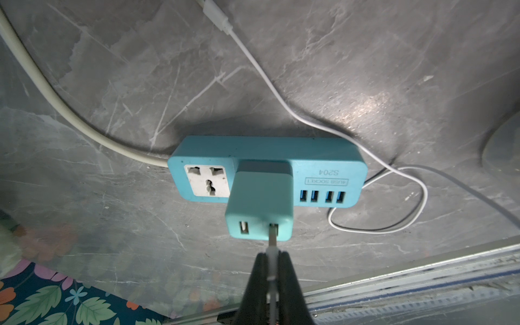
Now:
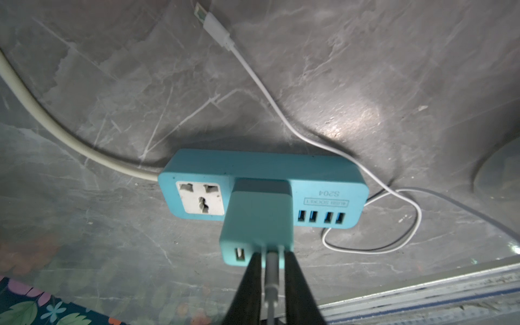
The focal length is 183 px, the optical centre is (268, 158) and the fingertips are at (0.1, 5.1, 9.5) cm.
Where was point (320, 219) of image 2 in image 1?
[321, 199]
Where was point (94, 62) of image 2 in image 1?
[105, 45]
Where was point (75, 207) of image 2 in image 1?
[92, 192]
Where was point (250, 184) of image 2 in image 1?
[252, 165]
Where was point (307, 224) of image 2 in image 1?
[309, 204]
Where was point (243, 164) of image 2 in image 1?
[246, 147]
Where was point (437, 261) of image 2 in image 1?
[445, 240]
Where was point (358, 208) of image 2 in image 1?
[358, 186]
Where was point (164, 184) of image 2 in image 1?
[173, 167]
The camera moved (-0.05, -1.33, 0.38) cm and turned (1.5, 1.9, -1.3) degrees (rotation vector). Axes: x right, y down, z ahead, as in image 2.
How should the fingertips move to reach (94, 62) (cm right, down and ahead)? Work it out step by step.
In image 1: (105, 45)
Lens distortion: small, but non-square pixels can throw off triangulation
Depth by eye ≈ 12.5 cm
Right of the camera ≈ -12.0 cm
Down from the camera ≈ -6.1 cm
From the fingertips = (right, down, depth) − fingertips = (-12.0, -6.1, 12.5) − (0.1, 5.1, 9.5) = (-12.1, -11.2, 3.0) cm
Between the fingers? no
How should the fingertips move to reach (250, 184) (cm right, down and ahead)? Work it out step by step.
In image 1: (252, 165)
Lens distortion: small, but non-square pixels can throw off triangulation
Depth by eye ≈ 12.3 cm
Right of the camera = (x − centre x) × depth ÷ focal length = (250 − 268) × 12.3 ÷ 183 = -1.2 cm
Down from the camera = (y − centre y) × depth ÷ focal length = (184 − 158) × 12.3 ÷ 183 = 1.7 cm
From the fingertips = (right, down, depth) − fingertips = (-1.2, 1.7, 12.3) − (0.1, 5.1, 9.5) = (-1.3, -3.4, 2.8) cm
Between the fingers? no
